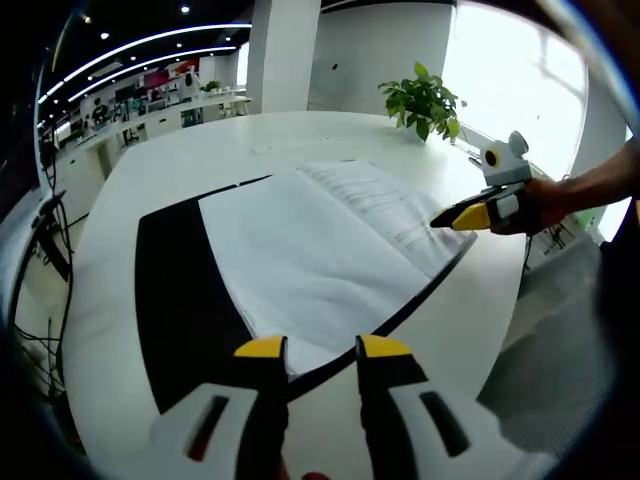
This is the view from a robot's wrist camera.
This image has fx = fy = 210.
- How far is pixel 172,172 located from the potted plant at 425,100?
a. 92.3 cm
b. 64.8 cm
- a.
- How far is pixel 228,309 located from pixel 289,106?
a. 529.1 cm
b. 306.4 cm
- b.
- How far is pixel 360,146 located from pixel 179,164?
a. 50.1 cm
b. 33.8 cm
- a.
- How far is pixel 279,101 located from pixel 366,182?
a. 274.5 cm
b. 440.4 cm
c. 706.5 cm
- a.
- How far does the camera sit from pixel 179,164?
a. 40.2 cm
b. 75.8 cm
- a.
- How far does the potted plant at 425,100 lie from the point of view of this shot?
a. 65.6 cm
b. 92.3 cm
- a.
